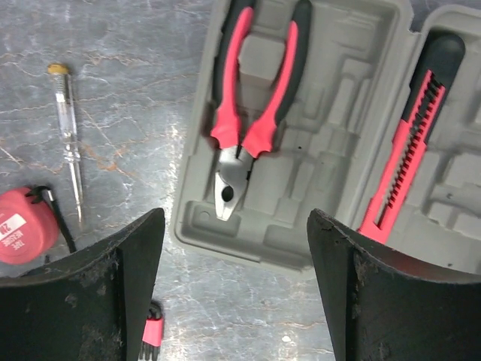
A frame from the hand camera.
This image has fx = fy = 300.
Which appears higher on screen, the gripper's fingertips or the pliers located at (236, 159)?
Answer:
The pliers located at (236, 159)
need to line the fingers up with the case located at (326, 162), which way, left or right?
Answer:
Right
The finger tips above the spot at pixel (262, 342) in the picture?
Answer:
Yep
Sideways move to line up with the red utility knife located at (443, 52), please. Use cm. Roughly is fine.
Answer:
Right: 13 cm
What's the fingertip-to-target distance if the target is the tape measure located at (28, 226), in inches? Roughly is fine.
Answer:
7 in
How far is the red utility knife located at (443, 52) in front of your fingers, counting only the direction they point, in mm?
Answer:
98 mm
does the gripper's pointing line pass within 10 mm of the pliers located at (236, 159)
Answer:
Nope
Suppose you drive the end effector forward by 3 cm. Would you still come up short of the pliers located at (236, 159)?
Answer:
Yep
